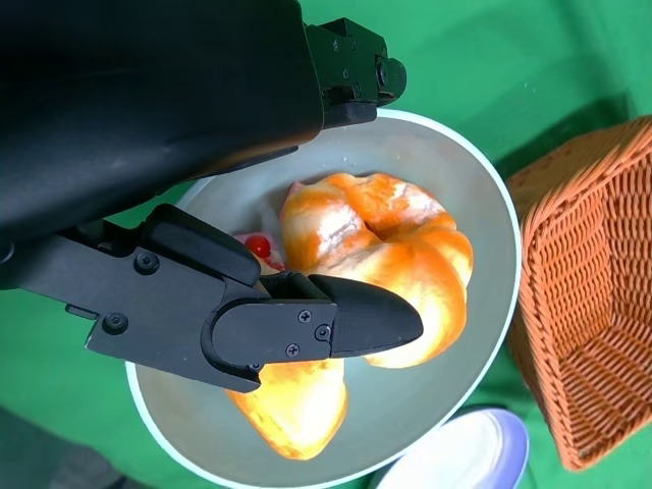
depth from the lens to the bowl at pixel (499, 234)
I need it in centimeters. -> ~21.9 cm.
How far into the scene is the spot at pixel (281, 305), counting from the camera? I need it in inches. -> ~4.1 in.
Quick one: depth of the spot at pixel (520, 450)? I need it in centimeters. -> ~41.6 cm.
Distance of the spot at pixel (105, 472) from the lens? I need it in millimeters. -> ~275 mm.
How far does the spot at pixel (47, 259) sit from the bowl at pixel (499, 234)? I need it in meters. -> ~0.204 m.
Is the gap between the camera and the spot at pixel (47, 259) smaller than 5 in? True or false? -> True.
